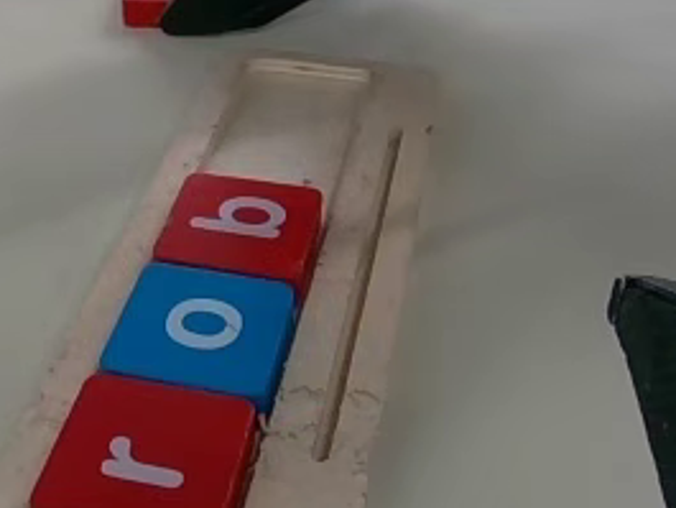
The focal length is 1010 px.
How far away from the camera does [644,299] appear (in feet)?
0.336

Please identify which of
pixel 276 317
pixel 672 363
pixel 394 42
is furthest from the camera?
pixel 394 42

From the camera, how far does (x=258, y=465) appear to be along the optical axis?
0.175m

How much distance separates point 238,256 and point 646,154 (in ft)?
0.396

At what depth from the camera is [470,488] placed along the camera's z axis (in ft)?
0.594

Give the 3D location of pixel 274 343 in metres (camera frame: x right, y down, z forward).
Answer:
(-0.012, 0.017, 0.190)

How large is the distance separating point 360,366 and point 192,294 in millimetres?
36

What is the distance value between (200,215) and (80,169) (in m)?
0.047

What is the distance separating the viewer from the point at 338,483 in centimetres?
17.4

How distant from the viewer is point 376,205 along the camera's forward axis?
9.53 inches

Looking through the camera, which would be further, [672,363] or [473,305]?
[473,305]

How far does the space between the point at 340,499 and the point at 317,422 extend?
1.8cm

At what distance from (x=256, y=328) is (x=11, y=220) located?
3.02 inches

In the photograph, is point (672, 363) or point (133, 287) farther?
point (133, 287)

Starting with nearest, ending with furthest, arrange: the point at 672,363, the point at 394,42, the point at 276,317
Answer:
the point at 672,363
the point at 276,317
the point at 394,42

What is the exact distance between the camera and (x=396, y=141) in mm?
266

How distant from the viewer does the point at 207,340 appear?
190mm

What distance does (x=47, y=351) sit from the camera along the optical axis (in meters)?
0.201

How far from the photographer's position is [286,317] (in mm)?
197

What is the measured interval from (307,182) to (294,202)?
0.021 m

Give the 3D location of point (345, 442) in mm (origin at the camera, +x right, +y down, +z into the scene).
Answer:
(1, 34, 181)

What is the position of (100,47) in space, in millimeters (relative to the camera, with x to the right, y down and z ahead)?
(-73, -63, 302)
